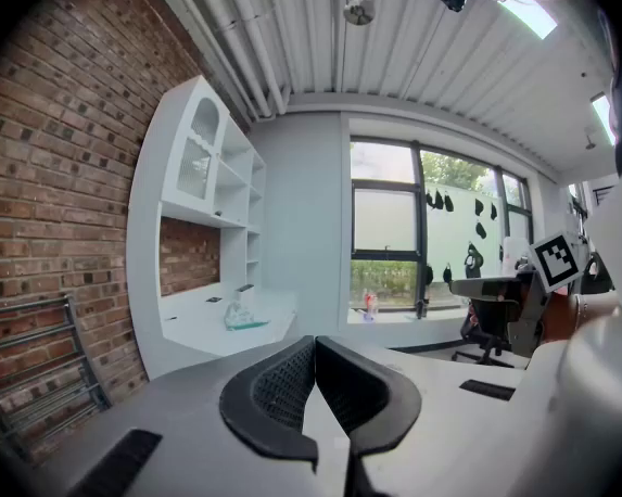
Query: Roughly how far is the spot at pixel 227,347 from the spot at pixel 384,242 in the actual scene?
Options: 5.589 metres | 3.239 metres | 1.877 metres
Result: 1.877 metres
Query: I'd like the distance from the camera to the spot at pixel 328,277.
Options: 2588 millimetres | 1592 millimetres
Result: 1592 millimetres
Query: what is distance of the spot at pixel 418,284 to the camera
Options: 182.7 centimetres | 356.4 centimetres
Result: 182.7 centimetres
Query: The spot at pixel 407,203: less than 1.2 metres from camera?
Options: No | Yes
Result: No
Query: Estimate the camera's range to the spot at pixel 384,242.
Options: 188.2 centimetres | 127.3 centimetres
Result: 188.2 centimetres
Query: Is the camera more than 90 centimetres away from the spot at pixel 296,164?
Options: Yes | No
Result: Yes
